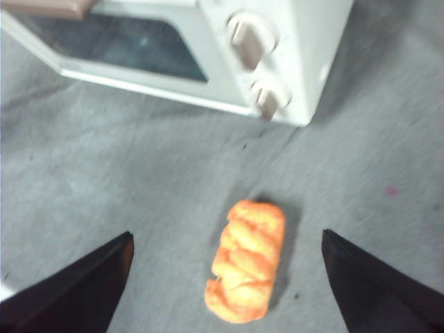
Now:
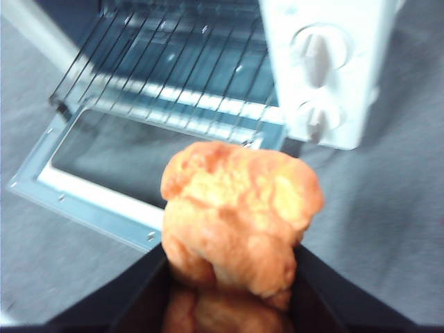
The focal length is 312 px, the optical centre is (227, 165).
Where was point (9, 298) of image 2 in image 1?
[5, 269]
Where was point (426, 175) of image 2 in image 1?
[376, 147]
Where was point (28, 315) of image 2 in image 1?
[22, 283]
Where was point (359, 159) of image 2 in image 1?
[317, 134]
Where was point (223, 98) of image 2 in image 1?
[188, 79]
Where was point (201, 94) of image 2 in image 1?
[170, 76]
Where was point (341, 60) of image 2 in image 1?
[271, 44]
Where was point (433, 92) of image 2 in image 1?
[391, 67]
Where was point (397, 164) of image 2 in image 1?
[351, 138]
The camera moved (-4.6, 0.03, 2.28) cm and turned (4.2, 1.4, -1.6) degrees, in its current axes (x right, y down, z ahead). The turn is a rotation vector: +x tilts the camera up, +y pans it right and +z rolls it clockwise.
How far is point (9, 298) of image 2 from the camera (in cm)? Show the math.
Match in image 1: (5, 269)
Lens distortion: small
Corrected for the turn = (5, 269) rotated by (-4.2, -1.4, 1.6) degrees = (-16, 291)
Shift in x = -16 - 9 = -25 px
Pixels from centre = -16 - 227 = -243 px
Depth = (focal length * move right - pixels from centre * move ahead) / shift = (312 * (-4.6) - (-243) * 2.28) / (-25) = (-1435.2 - (-554.04)) / (-25) = -881.16 / (-25) = 35.2 cm
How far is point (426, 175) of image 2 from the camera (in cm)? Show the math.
Match in image 1: (376, 147)
Lens distortion: small
Corrected for the turn = (376, 147) rotated by (-4.2, -1.4, 1.6) degrees = (367, 174)
Shift in x = 367 - 426 = -59 px
Pixels from centre = 367 - 227 = 140 px
Depth = (focal length * move right - pixels from centre * move ahead) / shift = (312 * (-4.6) - 140 * 2.28) / (-59) = (-1435.2 - 319.2) / (-59) = -1754.4 / (-59) = 29.7 cm
